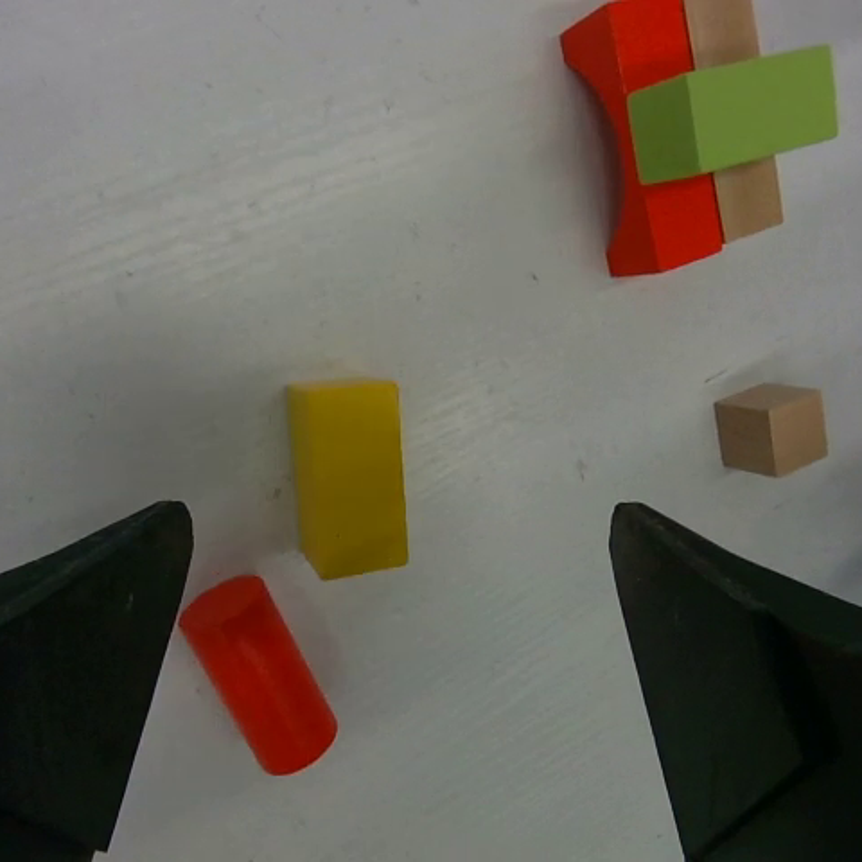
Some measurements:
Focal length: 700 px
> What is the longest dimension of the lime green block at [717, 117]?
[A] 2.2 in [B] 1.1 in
[A]
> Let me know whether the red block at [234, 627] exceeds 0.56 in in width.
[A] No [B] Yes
[B]
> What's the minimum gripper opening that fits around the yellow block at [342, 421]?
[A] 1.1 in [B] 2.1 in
[A]
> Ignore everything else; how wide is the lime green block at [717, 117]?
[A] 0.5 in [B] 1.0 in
[B]
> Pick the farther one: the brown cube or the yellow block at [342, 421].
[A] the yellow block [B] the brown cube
[B]
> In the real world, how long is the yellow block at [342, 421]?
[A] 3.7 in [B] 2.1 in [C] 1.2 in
[B]
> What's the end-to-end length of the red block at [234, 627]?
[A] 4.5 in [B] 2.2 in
[B]
